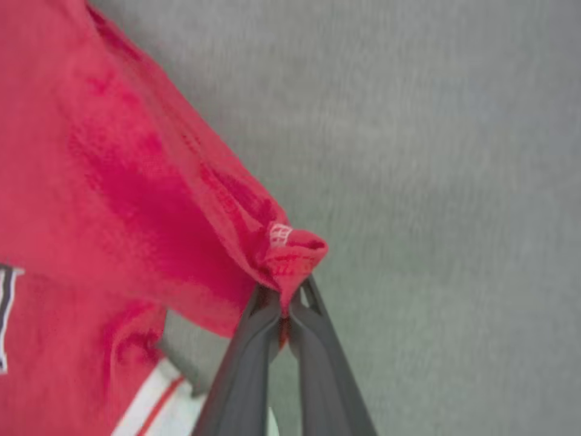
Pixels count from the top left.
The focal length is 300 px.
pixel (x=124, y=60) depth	14.0 cm
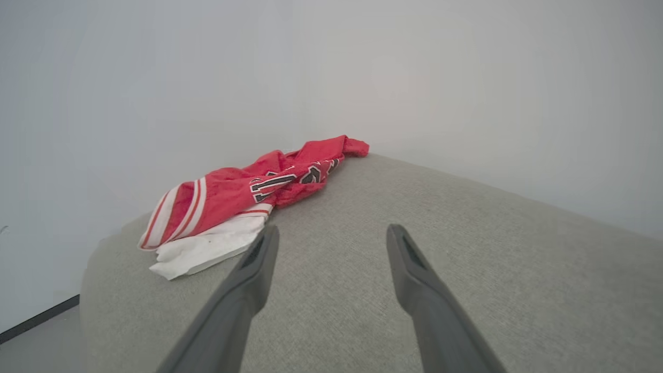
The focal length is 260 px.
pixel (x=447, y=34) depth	46.4 cm
